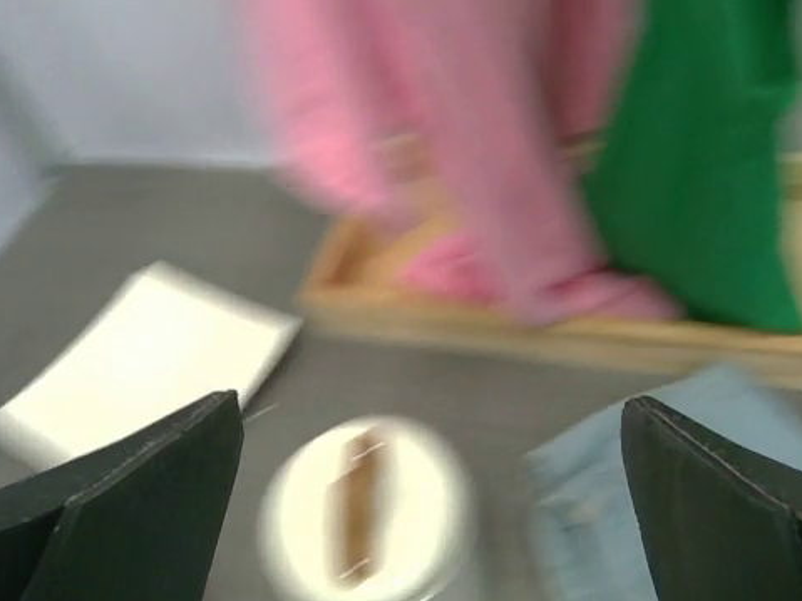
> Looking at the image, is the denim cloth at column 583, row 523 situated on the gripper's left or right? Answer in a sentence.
I'd say right.
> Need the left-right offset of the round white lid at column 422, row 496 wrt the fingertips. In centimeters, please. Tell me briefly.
About 0.6 cm to the left.
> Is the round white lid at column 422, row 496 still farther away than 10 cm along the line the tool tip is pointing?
no
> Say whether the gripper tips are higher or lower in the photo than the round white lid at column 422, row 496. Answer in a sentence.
In the photo, the gripper tips appear higher than the round white lid at column 422, row 496.
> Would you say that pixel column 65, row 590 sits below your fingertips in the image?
Yes.
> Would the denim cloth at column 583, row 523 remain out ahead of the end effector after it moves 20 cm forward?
no
